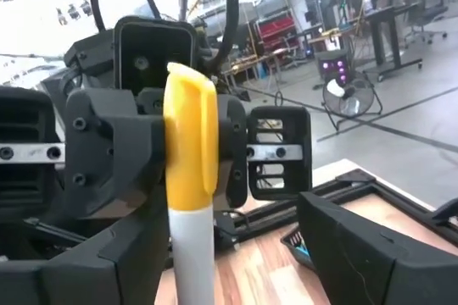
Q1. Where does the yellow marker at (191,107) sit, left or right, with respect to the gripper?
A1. left

